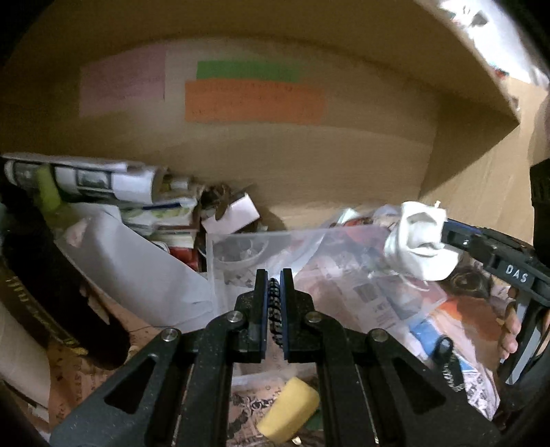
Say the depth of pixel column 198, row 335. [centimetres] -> It's roughly 7.2 cm from the lens.
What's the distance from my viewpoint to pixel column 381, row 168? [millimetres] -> The depth is 381 mm.
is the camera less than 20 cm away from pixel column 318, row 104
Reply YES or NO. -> NO
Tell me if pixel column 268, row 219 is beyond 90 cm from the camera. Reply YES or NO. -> NO
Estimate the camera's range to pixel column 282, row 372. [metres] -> Roughly 0.122 m.
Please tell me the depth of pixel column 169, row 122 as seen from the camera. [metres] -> Maybe 0.244 m.
